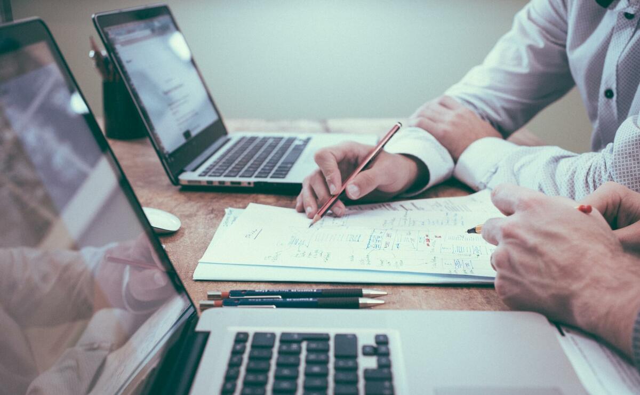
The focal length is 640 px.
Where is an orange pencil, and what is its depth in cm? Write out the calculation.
Location: (579, 208)
Endpoints: (466, 231), (591, 207)
Span in the image = sqrt((591 - 466)^2 + (231 - 207)^2) = 127 px
Real span ≈ 10.4 cm
Depth = focal length * real span / span in the image = 640 * 10.4 / 127 = 52.4 cm
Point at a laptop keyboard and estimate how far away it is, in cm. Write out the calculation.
Location: (307, 365)
Endpoints: (228, 363), (390, 366)
Span in the image = sqrt((390 - 228)^2 + (366 - 363)^2) = 162 px
Real span ≈ 11.0 cm
Depth = focal length * real span / span in the image = 640 * 11.0 / 162 = 43.5 cm
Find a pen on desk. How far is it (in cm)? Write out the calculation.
Location: (294, 303)
Endpoints: (199, 303), (384, 301)
Span in the image = sqrt((384 - 199)^2 + (303 - 301)^2) = 185 px
Real span ≈ 14.8 cm
Depth = focal length * real span / span in the image = 640 * 14.8 / 185 = 51.2 cm
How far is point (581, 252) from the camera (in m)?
0.50
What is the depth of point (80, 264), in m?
0.42
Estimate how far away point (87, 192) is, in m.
0.44
